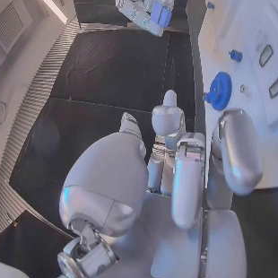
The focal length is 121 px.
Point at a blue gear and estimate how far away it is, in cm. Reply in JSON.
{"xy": [218, 90], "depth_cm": 19.8}
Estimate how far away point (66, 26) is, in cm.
136.3
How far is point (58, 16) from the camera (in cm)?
132.2
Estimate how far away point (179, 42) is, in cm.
102.3
